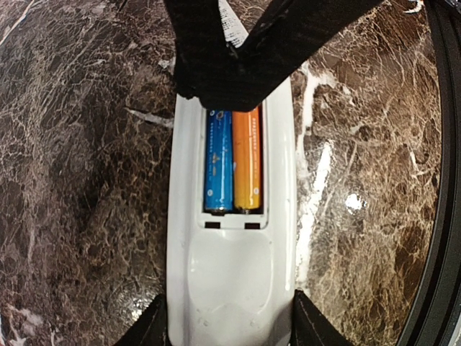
Considering only up and down in the image, which one takes the gripper toward the blue battery at pixel column 220, row 166? up
Relative to the orange battery at pixel column 245, row 122, where is the blue battery at pixel column 220, row 166 along the camera's left/right, up/down and forward/back axes? In mm, please. Positive means right and up and forward. -10, -16, -3
